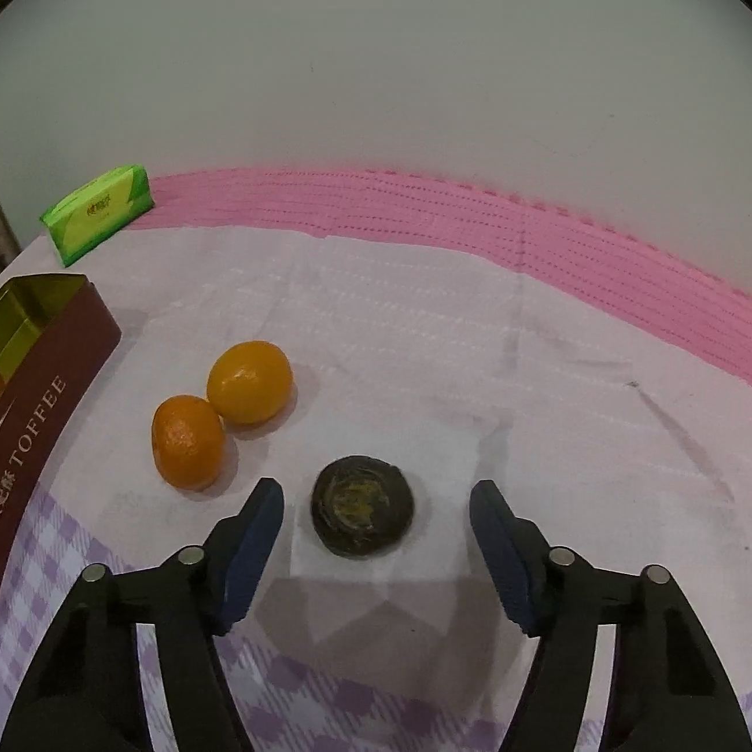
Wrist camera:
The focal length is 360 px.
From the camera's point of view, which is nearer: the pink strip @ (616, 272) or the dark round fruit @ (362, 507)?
The dark round fruit is the nearer one.
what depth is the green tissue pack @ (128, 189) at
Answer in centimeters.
Maybe 27.8 centimeters.
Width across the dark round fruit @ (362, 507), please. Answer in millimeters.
The dark round fruit @ (362, 507): about 36 millimeters.
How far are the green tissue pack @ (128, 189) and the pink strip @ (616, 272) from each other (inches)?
About 19.5 inches.
